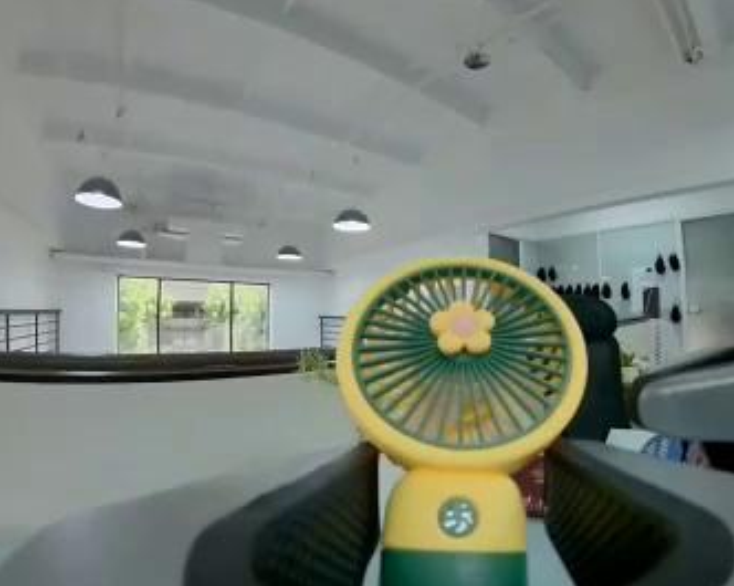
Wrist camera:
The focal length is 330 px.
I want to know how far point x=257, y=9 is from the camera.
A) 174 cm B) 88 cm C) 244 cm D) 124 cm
C) 244 cm
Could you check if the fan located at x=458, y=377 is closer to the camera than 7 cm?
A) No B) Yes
A) No
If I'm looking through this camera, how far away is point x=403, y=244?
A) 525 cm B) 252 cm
A) 525 cm
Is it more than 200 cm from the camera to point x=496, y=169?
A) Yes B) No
A) Yes
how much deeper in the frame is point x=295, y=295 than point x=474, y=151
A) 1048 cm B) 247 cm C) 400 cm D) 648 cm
B) 247 cm
